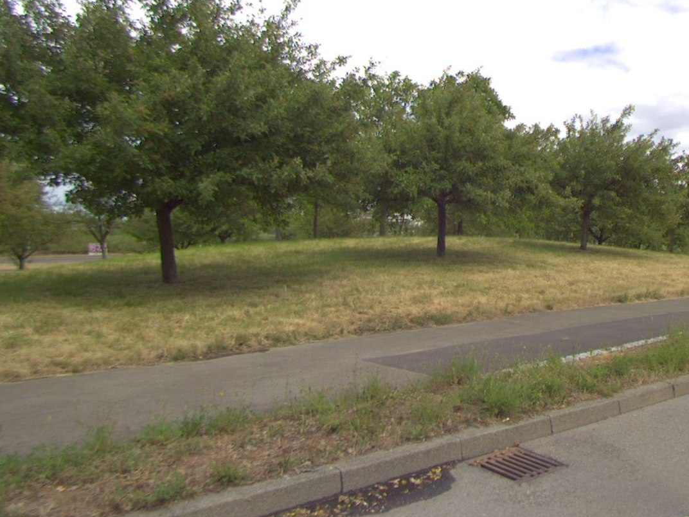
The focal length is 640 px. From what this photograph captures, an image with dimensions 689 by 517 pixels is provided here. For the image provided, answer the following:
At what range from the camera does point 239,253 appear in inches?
788

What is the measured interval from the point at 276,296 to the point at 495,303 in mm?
4046

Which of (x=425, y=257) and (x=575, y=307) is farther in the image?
(x=425, y=257)

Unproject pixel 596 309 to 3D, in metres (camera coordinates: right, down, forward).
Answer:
(4.93, 0.98, 12.01)

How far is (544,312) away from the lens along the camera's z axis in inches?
454

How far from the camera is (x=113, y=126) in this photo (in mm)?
9217

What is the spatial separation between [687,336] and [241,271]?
1041 cm

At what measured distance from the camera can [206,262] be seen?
17.2 m

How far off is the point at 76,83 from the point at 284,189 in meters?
4.01

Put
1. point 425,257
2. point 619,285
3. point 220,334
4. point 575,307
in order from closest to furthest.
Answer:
point 220,334
point 575,307
point 619,285
point 425,257

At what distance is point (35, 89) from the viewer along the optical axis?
9451 mm

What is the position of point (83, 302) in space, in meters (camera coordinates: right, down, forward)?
(-3.99, 0.65, 10.62)

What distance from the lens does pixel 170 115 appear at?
1108cm

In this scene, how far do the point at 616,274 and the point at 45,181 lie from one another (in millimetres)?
13585

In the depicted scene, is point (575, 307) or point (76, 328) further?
point (575, 307)

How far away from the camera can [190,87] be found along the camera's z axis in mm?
9623

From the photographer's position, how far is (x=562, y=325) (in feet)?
32.6

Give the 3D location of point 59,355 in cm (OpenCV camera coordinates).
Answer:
(-294, 98, 721)

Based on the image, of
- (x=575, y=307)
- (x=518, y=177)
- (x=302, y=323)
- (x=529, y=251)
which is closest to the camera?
(x=302, y=323)

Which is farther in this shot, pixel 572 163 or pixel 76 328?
pixel 572 163

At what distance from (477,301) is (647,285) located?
20.3ft

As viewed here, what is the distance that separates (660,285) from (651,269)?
3.93m

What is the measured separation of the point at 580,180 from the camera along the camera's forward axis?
2122 cm
